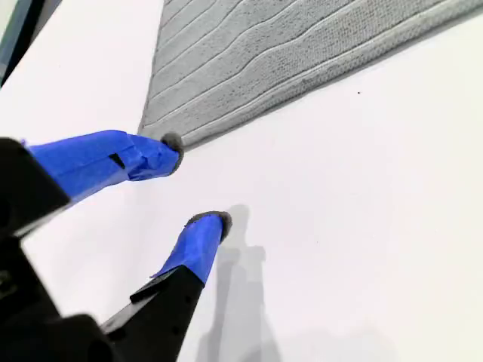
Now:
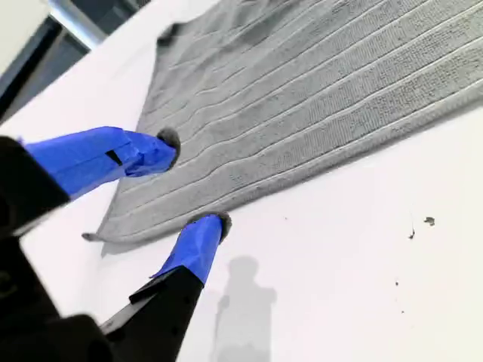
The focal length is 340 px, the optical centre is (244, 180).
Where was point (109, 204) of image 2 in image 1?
[138, 113]
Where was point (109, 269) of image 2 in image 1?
[145, 182]
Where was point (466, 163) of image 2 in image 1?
out of view
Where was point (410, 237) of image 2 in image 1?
out of view
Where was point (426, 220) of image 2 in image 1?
out of view
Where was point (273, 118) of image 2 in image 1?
out of view
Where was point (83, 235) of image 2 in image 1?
hidden
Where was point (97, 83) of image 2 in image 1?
out of view
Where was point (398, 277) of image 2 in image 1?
out of view
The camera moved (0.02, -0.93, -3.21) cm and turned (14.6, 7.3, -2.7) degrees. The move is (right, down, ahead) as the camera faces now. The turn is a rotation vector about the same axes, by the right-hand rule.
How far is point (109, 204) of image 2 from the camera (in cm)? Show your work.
In image 1: (138, 113)
Lens distortion: small
With the camera's turn undone = (138, 113) rotated by (-14.6, -7.3, 2.7) degrees = (92, 193)
Disparity in x = 92 - 109 = -17 px
Pixels from centre = 92 - 244 = -152 px
Depth = (focal length × move right - pixels from centre × move ahead) / disparity = (340 × 0.02 - (-152) × (-3.21)) / (-17) = (6.8 - 487.92) / (-17) = -481.12 / (-17) = 28.3 cm
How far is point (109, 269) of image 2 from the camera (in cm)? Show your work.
In image 1: (145, 182)
Lens distortion: small
With the camera's turn undone = (145, 182) rotated by (-14.6, -7.3, 2.7) degrees = (89, 267)
Disparity in x = 89 - 109 = -20 px
Pixels from centre = 89 - 244 = -155 px
Depth = (focal length × move right - pixels from centre × move ahead) / disparity = (340 × 0.02 - (-155) × (-3.21)) / (-20) = (6.8 - 497.55) / (-20) = -490.75 / (-20) = 24.5 cm
